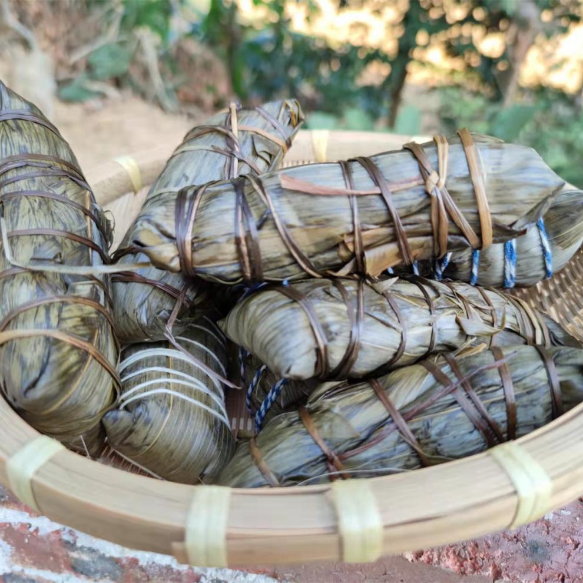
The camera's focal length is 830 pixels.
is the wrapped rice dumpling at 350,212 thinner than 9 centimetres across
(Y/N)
Y
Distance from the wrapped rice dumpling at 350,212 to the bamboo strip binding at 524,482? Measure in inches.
4.5 inches
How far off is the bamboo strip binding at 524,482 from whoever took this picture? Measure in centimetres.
26.3 centimetres
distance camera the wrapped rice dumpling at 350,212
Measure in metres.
0.311 metres
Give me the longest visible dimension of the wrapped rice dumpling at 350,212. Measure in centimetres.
16.2 centimetres
